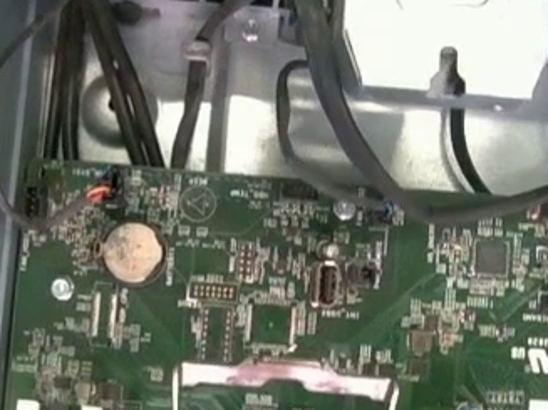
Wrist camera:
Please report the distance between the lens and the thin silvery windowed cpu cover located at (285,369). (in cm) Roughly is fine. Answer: Approx. 22 cm
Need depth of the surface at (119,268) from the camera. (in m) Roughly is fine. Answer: Approx. 0.22 m
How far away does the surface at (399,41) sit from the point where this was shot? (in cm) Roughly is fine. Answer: Approx. 15 cm
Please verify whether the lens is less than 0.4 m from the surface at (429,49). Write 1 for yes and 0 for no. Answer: 1
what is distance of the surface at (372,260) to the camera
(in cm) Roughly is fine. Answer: Approx. 23 cm
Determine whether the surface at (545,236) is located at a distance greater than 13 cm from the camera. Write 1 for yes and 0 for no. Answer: 1
